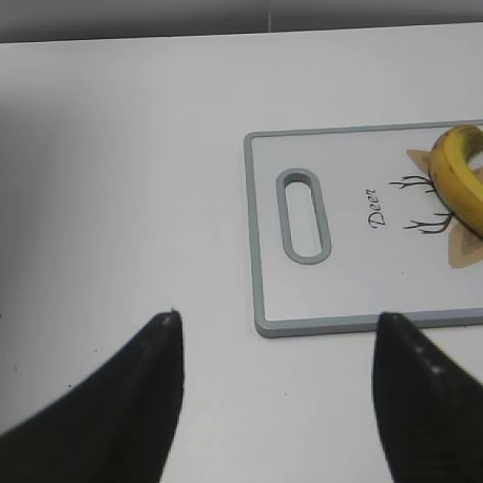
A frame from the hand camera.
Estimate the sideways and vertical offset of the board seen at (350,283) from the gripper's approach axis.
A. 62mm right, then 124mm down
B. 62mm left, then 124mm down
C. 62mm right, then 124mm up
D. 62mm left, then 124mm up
A. 62mm right, then 124mm down
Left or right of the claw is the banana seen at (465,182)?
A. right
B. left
A. right
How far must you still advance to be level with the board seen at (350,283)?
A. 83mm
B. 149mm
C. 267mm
C. 267mm
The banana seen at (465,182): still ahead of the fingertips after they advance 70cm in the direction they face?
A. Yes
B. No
B. No
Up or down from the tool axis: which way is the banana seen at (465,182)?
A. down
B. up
A. down
